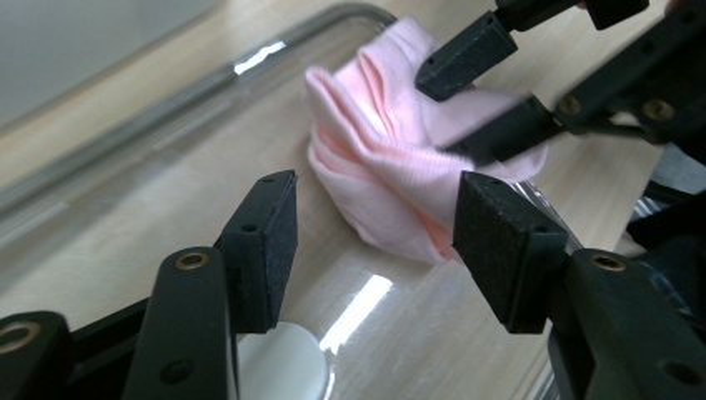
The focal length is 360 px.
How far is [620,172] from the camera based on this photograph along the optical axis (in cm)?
22.6

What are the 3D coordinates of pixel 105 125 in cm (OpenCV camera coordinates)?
(-9.1, -2.7, 13.2)

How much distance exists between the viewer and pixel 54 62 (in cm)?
10.9

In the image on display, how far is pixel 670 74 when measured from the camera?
103mm

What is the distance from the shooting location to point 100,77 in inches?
5.22

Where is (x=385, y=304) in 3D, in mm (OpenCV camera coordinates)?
(14, 44, 153)

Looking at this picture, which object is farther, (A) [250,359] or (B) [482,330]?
(B) [482,330]

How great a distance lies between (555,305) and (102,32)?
146 mm

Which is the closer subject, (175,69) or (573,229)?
(175,69)

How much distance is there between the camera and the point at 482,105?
161mm

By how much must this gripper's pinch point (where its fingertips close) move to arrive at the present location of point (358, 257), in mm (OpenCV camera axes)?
(-7, 22, 42)

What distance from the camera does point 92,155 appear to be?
0.128m

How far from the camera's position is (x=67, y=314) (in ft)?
0.380

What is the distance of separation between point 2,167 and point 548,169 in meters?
0.242

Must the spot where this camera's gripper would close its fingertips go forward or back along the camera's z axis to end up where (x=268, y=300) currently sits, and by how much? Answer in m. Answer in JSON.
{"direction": "back", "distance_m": 0.043}

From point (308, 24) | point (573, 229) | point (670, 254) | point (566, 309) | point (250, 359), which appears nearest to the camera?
point (566, 309)

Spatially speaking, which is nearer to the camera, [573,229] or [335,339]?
[335,339]

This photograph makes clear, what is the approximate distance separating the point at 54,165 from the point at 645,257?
0.309 meters

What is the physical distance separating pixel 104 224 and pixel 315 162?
0.253ft

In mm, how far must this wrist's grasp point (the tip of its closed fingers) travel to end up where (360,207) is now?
27

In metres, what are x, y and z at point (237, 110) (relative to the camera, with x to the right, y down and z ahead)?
(-0.048, -0.037, 0.150)

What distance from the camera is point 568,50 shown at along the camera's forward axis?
0.235 meters

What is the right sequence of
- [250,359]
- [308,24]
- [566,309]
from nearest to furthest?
[566,309] < [250,359] < [308,24]

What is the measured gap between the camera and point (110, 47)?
0.123 m

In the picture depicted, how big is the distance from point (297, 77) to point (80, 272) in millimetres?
112

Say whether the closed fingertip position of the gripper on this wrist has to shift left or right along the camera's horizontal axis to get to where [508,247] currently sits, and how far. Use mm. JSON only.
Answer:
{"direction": "right", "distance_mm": 21}

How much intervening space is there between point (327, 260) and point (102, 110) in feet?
0.333
